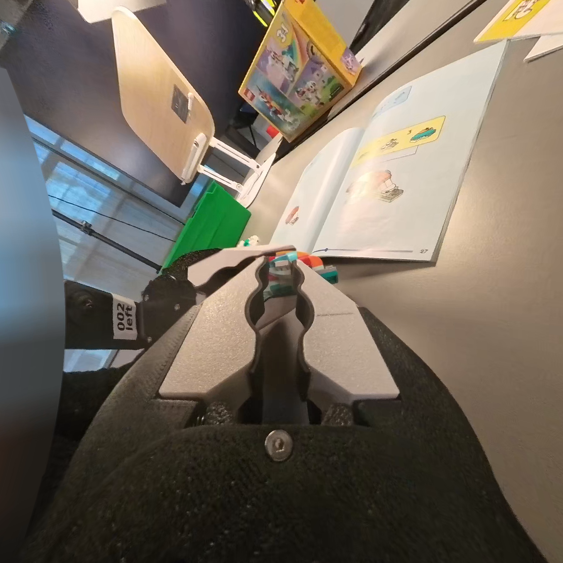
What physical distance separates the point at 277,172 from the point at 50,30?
1.606 meters

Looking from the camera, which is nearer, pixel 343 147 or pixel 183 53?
pixel 343 147

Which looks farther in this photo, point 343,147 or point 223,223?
point 223,223

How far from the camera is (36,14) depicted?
3.665ft

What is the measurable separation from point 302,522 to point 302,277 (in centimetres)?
8.6

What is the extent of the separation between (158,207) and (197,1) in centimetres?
184.6

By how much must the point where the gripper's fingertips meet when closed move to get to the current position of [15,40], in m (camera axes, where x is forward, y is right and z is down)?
(0.948, -1.241, -1.113)

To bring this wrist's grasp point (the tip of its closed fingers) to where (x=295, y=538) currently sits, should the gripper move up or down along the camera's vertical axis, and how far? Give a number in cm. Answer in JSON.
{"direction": "down", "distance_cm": 5.6}

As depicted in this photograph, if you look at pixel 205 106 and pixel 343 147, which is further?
pixel 205 106

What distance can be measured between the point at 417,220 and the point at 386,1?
4.914 meters

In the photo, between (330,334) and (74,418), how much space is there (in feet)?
1.121

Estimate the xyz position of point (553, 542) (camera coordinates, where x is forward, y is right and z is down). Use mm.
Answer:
(65, 75, 72)

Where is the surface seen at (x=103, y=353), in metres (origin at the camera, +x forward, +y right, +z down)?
(2.725, -2.052, 0.827)

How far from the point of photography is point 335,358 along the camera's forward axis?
2.90 inches

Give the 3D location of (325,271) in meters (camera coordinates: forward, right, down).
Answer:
(0.151, 0.028, -0.006)

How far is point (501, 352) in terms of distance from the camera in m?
0.092

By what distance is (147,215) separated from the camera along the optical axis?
2724mm

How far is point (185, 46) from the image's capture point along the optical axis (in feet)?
4.522

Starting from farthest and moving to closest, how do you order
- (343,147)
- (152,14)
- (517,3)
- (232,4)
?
(232,4), (152,14), (343,147), (517,3)

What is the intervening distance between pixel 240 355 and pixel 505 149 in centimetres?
17.2

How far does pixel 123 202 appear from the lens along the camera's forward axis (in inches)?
102.99

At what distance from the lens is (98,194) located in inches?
99.07

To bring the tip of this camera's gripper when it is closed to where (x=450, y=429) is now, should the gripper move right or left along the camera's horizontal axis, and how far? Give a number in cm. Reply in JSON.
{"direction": "right", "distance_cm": 4.1}

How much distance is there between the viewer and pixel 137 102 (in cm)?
57.1

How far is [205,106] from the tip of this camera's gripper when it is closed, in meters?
0.472

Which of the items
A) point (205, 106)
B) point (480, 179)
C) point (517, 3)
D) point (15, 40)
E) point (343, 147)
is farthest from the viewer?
point (15, 40)

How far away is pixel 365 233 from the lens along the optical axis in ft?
0.567
